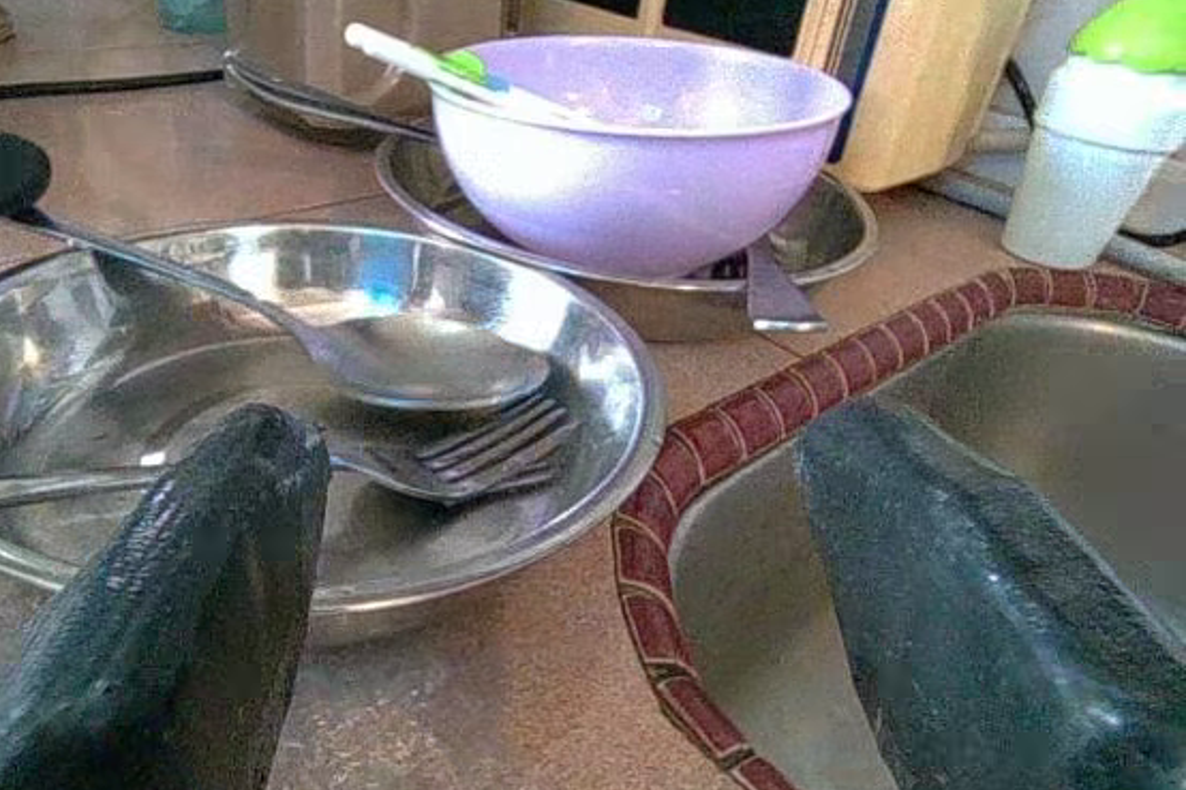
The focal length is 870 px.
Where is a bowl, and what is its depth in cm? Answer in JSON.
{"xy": [707, 138], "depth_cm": 23.8}
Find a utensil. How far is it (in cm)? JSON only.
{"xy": [497, 454], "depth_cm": 20.6}
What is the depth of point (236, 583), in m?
0.07
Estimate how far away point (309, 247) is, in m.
0.25
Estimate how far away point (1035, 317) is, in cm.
35.0
